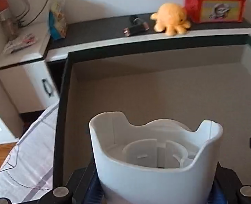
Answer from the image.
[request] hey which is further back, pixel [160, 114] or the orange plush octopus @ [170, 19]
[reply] orange plush octopus @ [170, 19]
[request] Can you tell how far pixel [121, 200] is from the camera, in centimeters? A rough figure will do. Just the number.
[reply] 8
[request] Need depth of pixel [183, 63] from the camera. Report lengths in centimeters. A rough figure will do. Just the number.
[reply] 32
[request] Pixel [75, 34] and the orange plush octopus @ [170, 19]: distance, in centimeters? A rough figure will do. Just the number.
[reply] 52
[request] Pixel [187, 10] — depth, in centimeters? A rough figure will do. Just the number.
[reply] 117
